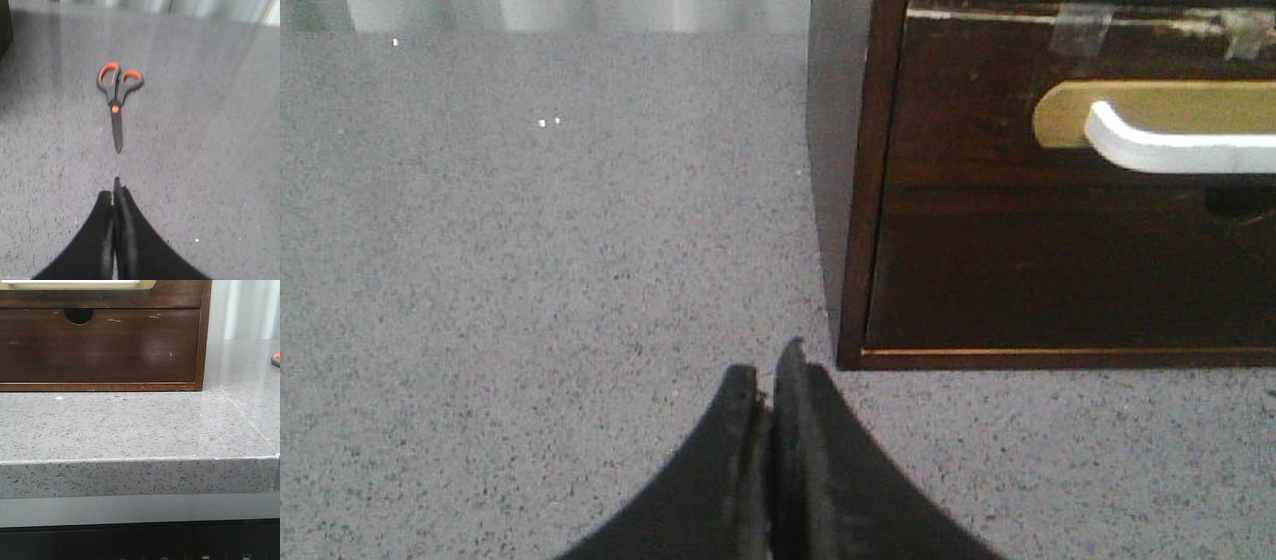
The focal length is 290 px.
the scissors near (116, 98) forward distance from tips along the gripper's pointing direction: 34.2 cm.
